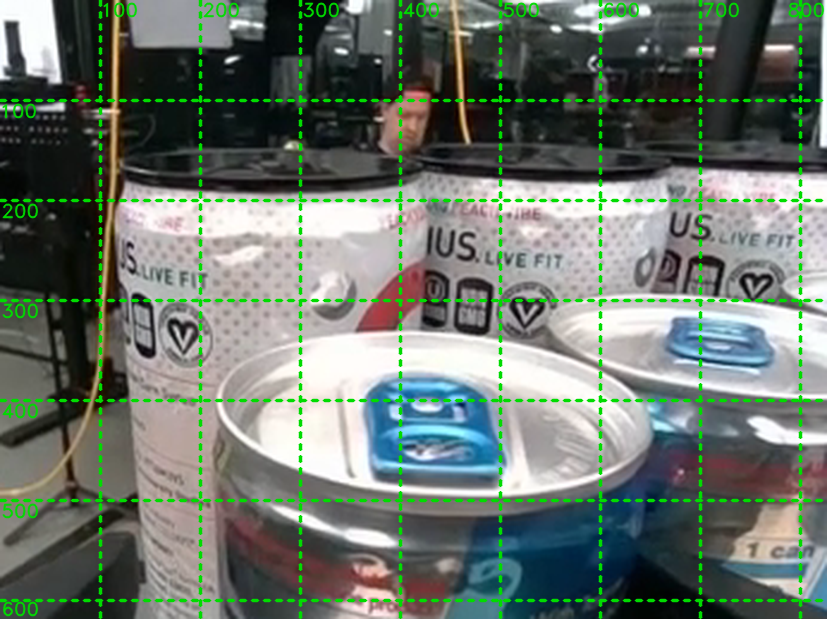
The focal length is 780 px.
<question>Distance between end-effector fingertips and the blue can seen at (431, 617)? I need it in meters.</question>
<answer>About 0.031 m.</answer>
